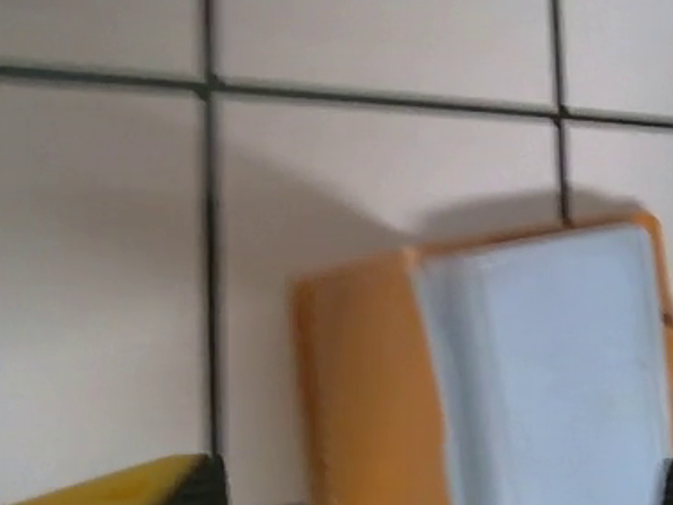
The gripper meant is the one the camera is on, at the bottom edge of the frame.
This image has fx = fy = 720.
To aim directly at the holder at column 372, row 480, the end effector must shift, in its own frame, down.
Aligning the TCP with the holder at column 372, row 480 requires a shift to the left.
